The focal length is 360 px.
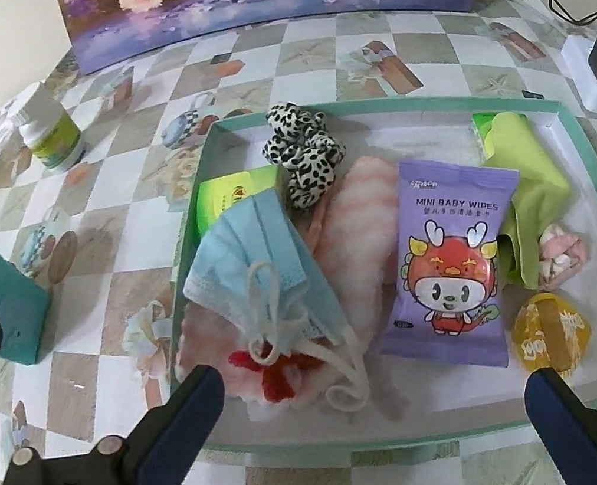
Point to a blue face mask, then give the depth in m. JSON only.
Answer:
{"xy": [258, 265], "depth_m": 0.153}

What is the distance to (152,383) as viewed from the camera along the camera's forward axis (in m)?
0.222

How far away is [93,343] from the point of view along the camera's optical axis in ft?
0.808

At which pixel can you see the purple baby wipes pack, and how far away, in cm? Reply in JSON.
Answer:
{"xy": [449, 265], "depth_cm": 15.8}

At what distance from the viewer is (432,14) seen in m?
0.374

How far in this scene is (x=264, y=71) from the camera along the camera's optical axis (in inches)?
13.99

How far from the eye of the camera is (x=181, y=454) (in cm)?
8.0

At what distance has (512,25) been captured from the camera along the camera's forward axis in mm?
345

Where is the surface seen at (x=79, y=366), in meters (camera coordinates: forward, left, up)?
(0.240, 0.180, -0.093)

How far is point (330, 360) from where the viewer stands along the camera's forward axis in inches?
6.41

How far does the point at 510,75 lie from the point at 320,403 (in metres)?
0.347

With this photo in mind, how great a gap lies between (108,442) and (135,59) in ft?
1.777

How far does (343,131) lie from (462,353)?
198 mm

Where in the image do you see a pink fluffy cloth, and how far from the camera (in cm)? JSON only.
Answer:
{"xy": [358, 224], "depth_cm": 19.1}

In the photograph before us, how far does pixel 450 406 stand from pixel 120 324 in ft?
0.775

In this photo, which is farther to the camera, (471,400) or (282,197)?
(282,197)

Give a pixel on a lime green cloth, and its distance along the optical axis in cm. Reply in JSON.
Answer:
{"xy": [526, 195], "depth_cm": 17.8}

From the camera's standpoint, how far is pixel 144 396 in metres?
0.219

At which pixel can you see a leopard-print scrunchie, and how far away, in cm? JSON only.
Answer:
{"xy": [302, 153], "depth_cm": 22.4}

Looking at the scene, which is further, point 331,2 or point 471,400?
point 331,2

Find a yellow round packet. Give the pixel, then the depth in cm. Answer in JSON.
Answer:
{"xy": [550, 333], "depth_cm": 16.4}

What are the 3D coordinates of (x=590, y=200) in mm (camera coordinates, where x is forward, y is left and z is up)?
(207, -217, 36)

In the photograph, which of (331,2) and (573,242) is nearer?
(573,242)
